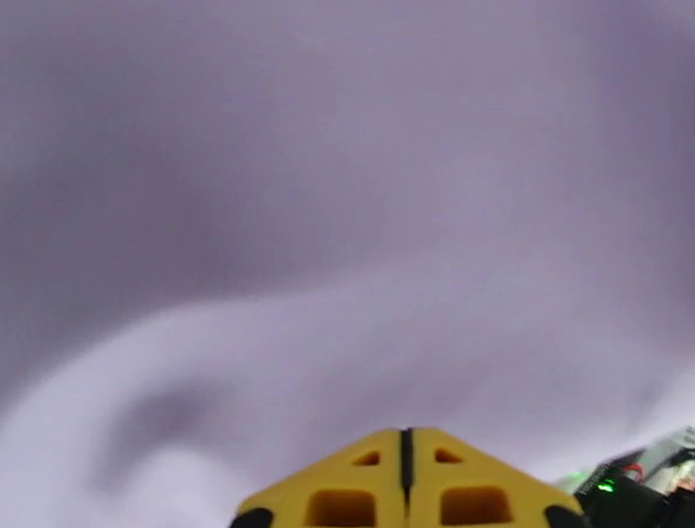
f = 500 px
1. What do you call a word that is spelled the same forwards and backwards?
A word spelled the same in both directions is called a palindrome.
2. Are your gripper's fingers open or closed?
The gripper is closed, with its fingers meeting in the middle.
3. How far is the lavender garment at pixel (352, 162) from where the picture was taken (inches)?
Roughly 4in from the viewpoint.
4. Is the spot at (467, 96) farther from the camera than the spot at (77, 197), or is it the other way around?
Looks like the spot at (467, 96).
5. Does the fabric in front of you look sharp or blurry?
The fabric looks soft and blurry.
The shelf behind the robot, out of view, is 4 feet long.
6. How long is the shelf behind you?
4 feet
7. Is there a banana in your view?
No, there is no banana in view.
